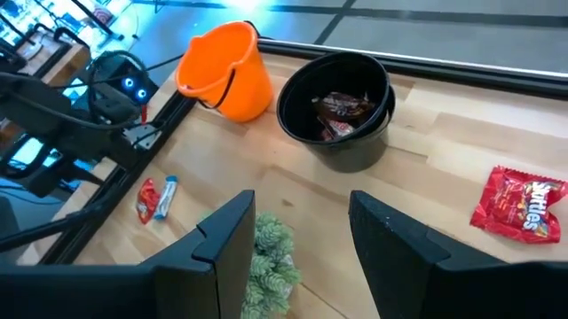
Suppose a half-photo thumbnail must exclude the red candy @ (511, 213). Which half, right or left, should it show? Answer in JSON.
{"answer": "left"}
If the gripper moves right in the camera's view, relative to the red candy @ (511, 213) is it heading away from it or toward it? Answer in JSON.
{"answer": "toward it"}
